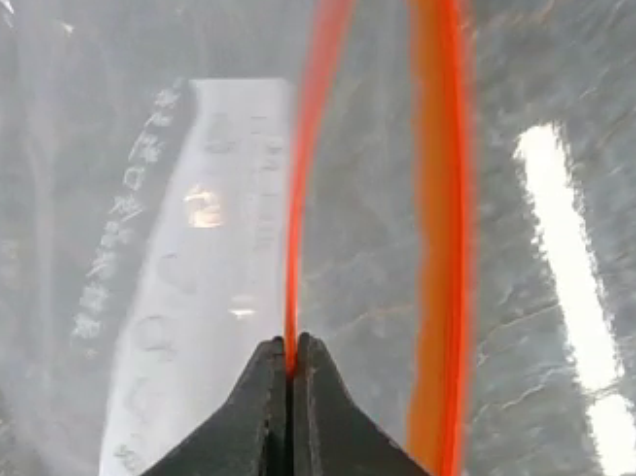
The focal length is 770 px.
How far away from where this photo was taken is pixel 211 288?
0.357 m

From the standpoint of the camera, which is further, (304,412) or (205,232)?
(205,232)

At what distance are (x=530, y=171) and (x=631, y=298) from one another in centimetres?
7.8

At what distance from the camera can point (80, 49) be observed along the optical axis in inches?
13.39

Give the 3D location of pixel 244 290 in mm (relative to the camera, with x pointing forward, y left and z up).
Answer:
(357, 35, -25)

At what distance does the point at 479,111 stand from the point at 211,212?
0.427ft

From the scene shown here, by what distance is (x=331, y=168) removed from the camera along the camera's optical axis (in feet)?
1.147

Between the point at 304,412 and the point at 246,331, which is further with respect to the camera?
the point at 246,331

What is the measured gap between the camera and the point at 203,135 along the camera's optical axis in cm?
34.6

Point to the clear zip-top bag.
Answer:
[84, 181]

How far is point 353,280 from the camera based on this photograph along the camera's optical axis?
1.173 ft

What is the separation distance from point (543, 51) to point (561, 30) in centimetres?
1.2

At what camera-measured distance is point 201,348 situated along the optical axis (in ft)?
1.185

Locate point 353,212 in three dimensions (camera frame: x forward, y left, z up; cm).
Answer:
(35.3, -1.6, 1.1)

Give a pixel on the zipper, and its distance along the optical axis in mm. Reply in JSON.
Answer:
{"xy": [333, 6], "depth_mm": 339}

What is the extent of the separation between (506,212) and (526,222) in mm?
10

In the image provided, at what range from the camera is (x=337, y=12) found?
340 mm

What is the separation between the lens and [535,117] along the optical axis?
0.348 metres
